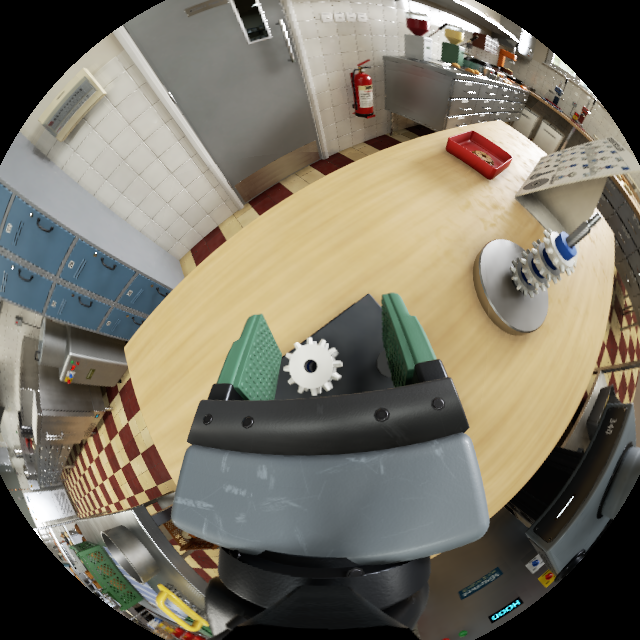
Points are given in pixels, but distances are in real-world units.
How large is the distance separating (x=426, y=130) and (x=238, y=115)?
1945 mm

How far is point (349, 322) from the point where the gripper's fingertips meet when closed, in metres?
0.110

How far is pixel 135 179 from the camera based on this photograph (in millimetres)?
731

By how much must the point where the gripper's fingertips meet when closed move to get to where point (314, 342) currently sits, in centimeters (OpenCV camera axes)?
(-1.0, 1.9, 9.8)

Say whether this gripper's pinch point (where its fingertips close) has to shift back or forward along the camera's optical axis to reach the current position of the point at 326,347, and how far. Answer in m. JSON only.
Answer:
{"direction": "forward", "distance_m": 0.095}

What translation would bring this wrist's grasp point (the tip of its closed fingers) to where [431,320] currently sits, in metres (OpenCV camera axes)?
(0.127, -0.004, 0.098)

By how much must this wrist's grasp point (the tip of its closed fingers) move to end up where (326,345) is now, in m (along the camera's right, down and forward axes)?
(0.003, 0.022, 0.095)

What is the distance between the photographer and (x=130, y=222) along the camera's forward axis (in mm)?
914

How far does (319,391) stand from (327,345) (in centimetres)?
5.0

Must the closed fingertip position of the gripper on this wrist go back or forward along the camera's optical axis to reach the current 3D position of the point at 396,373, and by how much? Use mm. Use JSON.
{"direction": "back", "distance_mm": 36}

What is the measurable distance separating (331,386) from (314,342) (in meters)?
0.050

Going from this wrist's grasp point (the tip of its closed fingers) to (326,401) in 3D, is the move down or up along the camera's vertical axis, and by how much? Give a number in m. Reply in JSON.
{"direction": "down", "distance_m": 0.021}

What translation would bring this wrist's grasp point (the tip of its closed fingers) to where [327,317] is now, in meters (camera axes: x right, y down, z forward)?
(0.005, -0.008, 0.120)

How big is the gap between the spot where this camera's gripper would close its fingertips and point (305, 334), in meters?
0.122

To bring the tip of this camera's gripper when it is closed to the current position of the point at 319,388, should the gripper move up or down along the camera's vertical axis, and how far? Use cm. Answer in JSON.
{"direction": "down", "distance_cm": 6.7}

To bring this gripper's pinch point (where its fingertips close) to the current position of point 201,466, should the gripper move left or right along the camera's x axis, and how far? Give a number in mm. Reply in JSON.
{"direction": "left", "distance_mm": 42}

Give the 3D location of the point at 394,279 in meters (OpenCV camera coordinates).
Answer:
(0.091, -0.050, 0.249)

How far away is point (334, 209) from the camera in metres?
0.291

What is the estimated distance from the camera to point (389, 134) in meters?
1.474

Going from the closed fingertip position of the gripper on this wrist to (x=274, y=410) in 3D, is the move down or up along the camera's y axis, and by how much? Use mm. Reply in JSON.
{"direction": "down", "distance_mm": 25}
